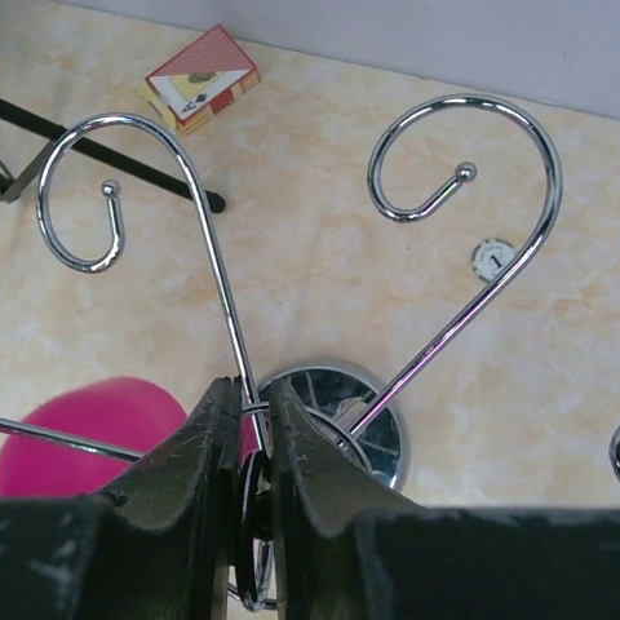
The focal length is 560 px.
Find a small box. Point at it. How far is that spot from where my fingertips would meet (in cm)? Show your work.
Where the fingertips would meet: at (254, 391), depth ≈ 14.9 cm
Small box: at (209, 74), depth ≈ 52.6 cm
Forward = object depth − fingertip depth = 52.6 − 14.9 = 37.7 cm
Right of the fingertips ≈ -5.2 cm
Down from the fingertips ≈ -24.7 cm
Straight-line distance = √(forward² + right² + down²) = √(37.7² + (-5.2)² + (-24.7)²) = 45.4 cm
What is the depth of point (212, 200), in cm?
50.8
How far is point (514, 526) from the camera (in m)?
0.03
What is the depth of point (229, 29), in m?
0.54
